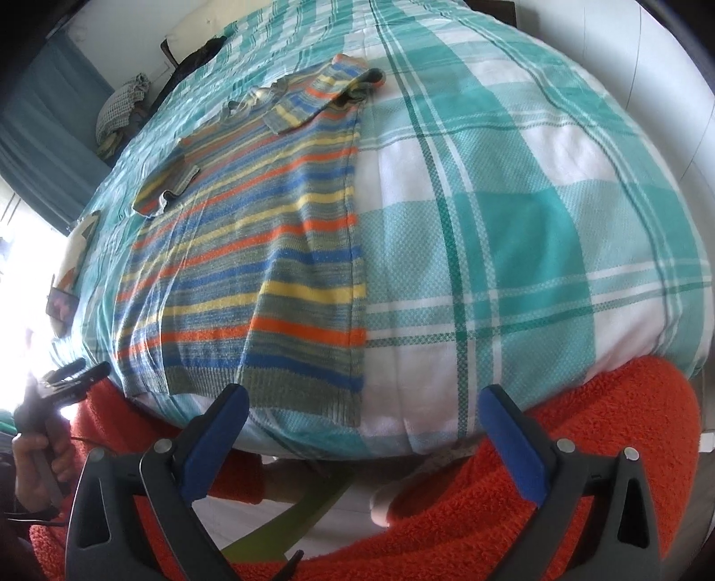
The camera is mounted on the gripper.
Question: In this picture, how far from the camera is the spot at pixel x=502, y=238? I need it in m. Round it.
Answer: Roughly 0.16 meters from the viewpoint.

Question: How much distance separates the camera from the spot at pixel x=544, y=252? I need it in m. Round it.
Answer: Estimated at 0.15 meters.

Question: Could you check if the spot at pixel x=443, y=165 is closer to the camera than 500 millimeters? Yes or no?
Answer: yes

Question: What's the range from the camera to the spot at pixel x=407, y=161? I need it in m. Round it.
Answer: About 0.20 meters from the camera.

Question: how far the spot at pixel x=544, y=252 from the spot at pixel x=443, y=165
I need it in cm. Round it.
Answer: Best guess: 10 centimeters.

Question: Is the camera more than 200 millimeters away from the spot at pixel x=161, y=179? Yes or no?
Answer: yes

